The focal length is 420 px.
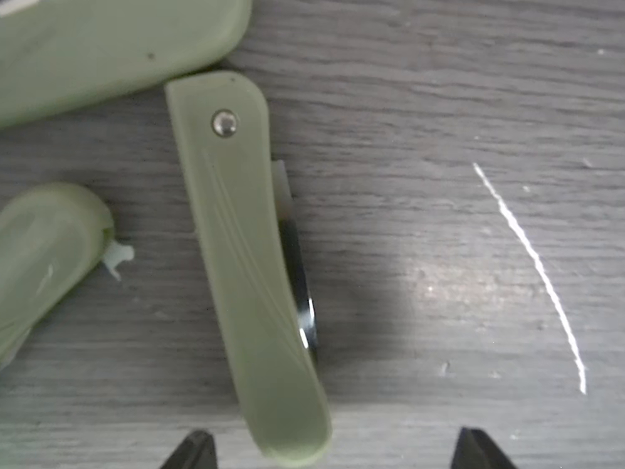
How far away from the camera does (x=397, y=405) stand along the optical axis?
12.3 cm

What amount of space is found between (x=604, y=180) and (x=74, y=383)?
150mm

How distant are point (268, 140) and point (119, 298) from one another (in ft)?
0.180

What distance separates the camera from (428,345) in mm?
119

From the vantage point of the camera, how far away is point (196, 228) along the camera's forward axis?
3.82 inches

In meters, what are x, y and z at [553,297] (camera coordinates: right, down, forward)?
(0.069, 0.017, 0.117)

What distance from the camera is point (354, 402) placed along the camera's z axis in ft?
0.401

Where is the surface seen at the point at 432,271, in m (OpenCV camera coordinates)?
(0.033, 0.009, 0.113)

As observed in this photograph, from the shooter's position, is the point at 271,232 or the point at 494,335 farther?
the point at 494,335

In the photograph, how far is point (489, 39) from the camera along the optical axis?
0.098m

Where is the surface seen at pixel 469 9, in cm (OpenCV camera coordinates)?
(3.7, -5.0, 9.6)

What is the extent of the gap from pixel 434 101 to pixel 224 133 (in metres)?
0.051

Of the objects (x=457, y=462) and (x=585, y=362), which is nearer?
(x=457, y=462)

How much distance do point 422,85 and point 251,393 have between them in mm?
83

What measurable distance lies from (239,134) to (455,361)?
84 millimetres

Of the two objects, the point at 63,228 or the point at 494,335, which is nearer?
the point at 63,228

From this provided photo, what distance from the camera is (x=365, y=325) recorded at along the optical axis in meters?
0.116

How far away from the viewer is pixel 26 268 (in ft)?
0.325

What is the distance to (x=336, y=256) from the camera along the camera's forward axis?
4.33 inches

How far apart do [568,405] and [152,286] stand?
12.6cm

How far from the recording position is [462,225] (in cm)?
11.0
